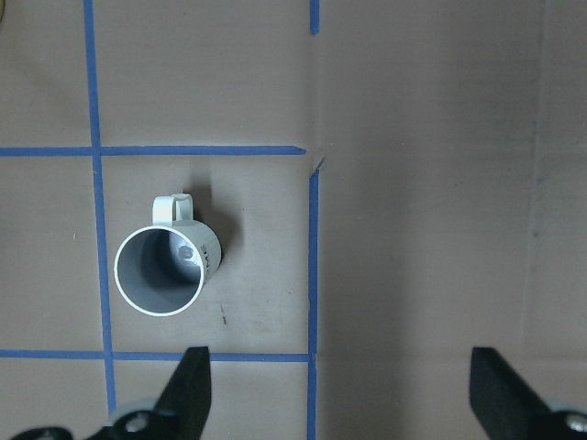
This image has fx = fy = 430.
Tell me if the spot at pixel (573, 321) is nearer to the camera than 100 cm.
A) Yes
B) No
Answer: A) Yes
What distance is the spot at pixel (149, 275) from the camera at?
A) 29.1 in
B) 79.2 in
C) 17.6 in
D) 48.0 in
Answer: C) 17.6 in
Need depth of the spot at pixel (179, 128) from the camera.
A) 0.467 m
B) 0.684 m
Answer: A) 0.467 m
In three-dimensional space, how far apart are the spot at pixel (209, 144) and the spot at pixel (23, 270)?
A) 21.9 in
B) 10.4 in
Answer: B) 10.4 in
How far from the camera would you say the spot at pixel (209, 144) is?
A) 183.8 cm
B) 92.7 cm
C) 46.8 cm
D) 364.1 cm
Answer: C) 46.8 cm
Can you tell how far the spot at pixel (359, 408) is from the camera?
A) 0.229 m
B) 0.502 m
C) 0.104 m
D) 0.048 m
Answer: B) 0.502 m
